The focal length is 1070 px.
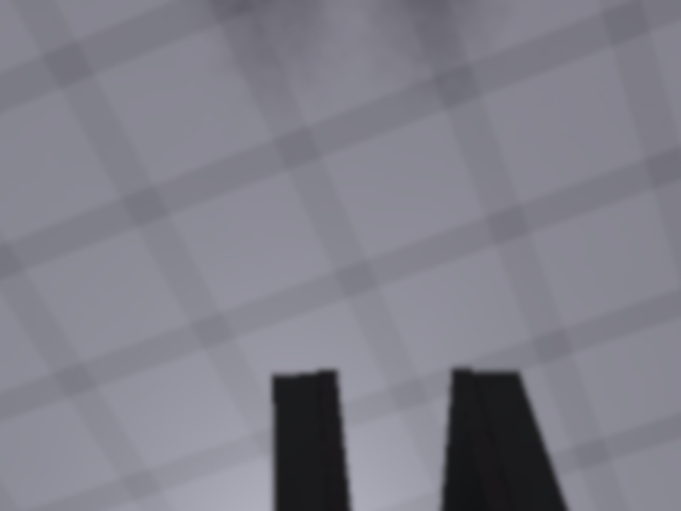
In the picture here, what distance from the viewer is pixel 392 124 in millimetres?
109

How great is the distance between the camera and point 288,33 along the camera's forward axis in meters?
0.103

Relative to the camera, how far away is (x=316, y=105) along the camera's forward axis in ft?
0.351

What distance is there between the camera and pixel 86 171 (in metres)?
0.109

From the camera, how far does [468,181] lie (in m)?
0.113
